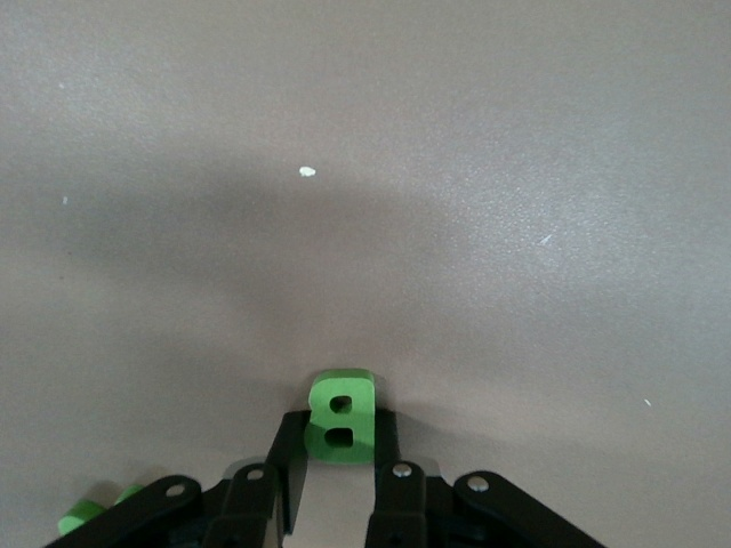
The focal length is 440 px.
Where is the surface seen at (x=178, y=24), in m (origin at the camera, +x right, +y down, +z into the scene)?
(-0.060, -0.080, 0.140)

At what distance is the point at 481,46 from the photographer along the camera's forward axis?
140 millimetres

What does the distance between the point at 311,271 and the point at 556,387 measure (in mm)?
95

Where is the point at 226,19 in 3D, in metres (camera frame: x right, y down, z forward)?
(-0.045, -0.082, 0.139)

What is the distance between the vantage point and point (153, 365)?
0.507 feet

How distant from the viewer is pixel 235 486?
0.111 m

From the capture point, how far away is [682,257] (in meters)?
0.149

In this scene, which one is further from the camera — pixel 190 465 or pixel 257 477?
pixel 190 465

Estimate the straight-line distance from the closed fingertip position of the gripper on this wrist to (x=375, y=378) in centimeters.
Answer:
2.9

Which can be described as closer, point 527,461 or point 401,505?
point 401,505

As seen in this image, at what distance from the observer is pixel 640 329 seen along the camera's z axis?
0.152 m

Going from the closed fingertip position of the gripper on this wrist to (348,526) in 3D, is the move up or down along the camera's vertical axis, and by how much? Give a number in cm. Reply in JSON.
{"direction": "down", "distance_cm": 3.4}

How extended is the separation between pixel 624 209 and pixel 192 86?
148 mm

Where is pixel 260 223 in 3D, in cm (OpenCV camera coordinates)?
(-3.6, -1.8, 14.8)

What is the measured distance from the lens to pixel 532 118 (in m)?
0.143

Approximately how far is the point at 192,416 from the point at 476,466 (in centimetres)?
10.4

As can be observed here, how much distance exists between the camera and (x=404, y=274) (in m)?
0.150

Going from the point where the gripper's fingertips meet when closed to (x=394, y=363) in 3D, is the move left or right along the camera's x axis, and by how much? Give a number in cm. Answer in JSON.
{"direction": "right", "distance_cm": 2.0}

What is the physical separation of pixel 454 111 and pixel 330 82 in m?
0.041

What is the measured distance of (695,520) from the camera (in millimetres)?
162

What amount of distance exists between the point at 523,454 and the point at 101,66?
7.69 inches

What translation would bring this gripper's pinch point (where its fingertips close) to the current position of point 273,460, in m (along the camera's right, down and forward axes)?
(-0.016, -0.007, -0.039)

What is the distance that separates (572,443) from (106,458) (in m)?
0.169

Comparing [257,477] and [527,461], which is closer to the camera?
[257,477]

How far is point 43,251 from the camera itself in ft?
0.489
